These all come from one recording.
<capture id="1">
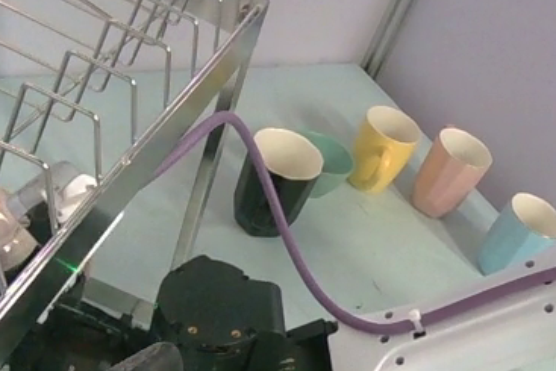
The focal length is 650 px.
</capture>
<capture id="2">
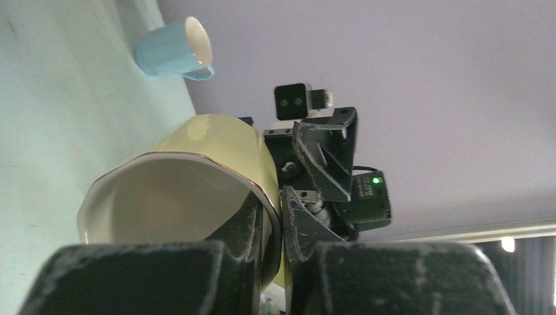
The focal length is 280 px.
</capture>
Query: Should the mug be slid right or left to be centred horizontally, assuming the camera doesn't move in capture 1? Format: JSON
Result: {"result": "left"}
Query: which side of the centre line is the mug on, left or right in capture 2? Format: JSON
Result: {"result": "left"}
